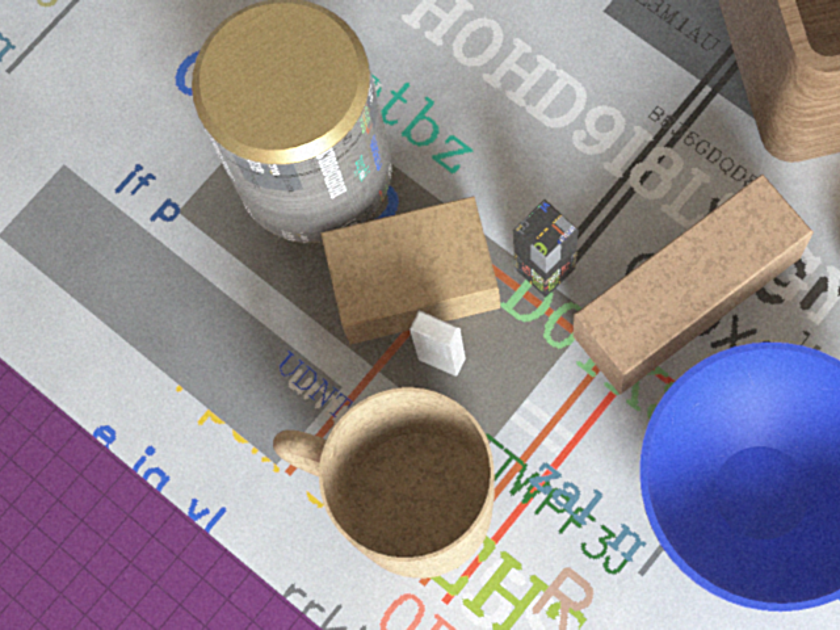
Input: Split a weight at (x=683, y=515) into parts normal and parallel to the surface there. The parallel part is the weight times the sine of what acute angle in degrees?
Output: 44 deg
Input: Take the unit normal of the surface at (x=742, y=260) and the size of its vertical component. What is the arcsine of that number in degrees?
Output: 90 deg
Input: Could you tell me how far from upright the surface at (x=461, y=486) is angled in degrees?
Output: 90 deg
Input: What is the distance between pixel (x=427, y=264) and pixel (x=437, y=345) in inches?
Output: 1.7 in
